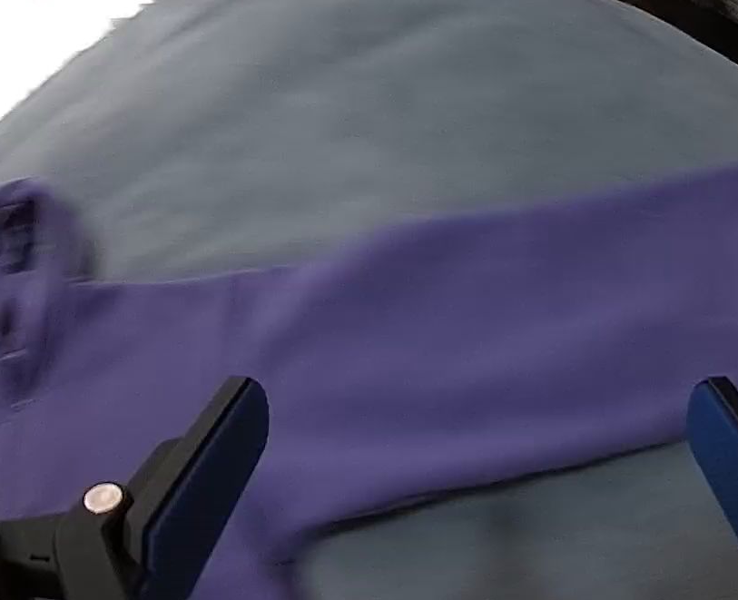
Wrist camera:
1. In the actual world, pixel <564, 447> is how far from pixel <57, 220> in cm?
49.4
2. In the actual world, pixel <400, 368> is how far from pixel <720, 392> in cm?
21.5
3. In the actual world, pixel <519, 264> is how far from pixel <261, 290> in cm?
17.7
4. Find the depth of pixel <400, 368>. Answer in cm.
30.1
